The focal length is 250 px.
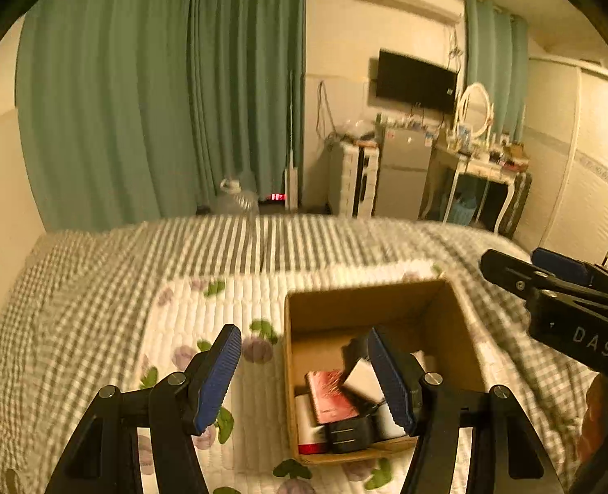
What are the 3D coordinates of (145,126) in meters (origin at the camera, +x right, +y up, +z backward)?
(-0.869, 0.688, -1.083)

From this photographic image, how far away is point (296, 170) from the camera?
205.6cm

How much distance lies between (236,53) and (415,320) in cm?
210.1

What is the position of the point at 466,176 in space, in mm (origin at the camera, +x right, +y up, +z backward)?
(1461, 663, -1877)

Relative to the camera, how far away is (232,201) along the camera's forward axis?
57.26 inches

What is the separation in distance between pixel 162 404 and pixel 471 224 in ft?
8.59

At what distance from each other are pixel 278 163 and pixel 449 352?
1999 millimetres

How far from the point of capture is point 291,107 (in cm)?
179.6

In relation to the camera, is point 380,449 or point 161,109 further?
point 161,109

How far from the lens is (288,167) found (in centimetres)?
205.1

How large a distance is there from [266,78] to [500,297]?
2.02 metres

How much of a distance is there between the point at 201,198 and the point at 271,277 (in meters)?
1.87

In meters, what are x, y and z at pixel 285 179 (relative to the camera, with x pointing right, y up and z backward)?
(-0.160, 0.574, -2.101)

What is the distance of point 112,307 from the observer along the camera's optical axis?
0.32m

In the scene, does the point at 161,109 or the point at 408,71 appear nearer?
the point at 161,109

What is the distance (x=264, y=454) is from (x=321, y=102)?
204.8 centimetres

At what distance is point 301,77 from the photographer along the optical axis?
1624 mm

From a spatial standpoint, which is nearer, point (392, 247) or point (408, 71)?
point (392, 247)

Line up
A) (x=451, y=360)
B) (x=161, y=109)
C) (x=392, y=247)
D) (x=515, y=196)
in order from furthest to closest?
(x=515, y=196), (x=161, y=109), (x=392, y=247), (x=451, y=360)

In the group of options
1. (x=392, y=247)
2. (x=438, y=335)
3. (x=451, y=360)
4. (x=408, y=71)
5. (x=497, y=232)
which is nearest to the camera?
(x=451, y=360)

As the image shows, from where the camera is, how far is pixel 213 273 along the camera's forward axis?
0.42 meters

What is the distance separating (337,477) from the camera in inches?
7.75

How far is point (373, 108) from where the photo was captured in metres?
1.74
